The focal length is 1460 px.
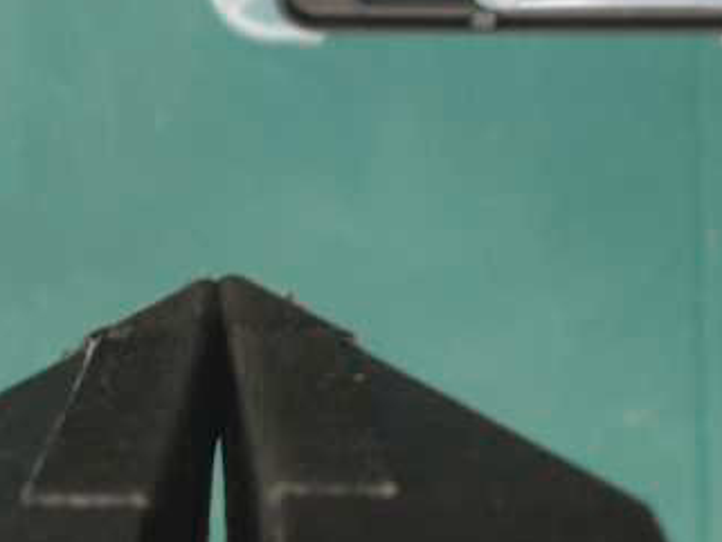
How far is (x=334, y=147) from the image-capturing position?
0.867ft

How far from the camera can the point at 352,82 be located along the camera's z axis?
0.26m

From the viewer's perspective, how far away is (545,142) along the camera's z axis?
0.871 ft

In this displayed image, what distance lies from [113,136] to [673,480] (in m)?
0.12

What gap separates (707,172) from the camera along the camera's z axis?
266mm

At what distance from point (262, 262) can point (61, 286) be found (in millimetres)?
37

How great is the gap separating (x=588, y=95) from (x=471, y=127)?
0.069 ft

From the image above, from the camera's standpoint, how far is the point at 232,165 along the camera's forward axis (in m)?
0.26

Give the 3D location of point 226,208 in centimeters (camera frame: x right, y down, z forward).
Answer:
(-2.4, -1.1, 26.4)

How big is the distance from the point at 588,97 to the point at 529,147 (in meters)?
0.01

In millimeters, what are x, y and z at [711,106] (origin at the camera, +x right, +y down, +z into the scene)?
(61, -29, 263)

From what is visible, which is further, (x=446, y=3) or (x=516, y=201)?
(x=516, y=201)

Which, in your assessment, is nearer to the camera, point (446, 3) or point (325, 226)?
point (446, 3)

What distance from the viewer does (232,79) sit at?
0.26 m

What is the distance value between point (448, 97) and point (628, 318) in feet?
0.17

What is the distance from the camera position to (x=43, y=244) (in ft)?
0.86

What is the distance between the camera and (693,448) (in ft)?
0.89

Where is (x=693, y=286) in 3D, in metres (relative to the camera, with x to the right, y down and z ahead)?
(0.059, 0.003, 0.269)

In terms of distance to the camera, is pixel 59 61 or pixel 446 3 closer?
pixel 446 3

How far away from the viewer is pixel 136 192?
26.3 centimetres

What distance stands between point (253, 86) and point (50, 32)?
3.8cm
